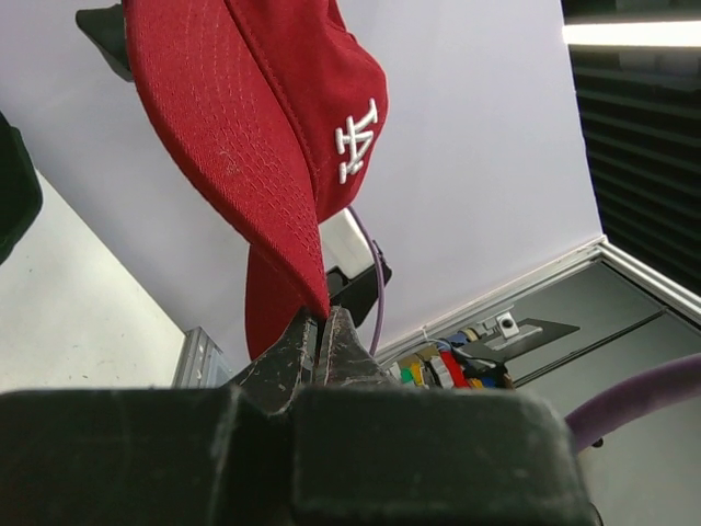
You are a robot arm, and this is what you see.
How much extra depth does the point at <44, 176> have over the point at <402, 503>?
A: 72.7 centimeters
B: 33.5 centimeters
A
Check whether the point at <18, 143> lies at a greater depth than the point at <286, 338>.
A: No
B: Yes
B
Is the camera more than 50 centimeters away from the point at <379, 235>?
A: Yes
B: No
A
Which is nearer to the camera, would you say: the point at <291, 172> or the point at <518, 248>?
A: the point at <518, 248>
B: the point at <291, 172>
B
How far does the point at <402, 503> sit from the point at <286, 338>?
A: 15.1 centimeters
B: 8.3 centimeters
B
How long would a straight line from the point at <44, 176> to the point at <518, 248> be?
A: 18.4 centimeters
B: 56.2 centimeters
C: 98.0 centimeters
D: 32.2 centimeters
C
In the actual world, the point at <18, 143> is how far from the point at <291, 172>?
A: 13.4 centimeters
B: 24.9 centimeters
B
